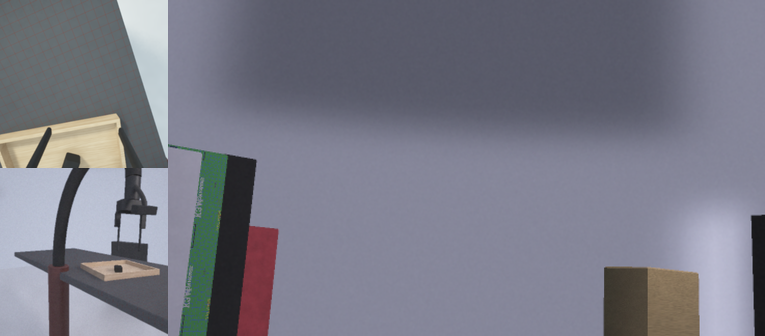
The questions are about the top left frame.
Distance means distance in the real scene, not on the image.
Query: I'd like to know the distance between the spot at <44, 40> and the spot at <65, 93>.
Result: 105 mm
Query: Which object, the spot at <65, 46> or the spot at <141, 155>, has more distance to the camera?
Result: the spot at <141, 155>
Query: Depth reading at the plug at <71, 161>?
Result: 225 mm
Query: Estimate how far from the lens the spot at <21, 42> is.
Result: 203 mm
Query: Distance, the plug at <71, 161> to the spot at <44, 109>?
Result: 116 mm
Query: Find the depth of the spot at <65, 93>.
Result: 224 mm
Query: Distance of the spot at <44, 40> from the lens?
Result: 204 mm
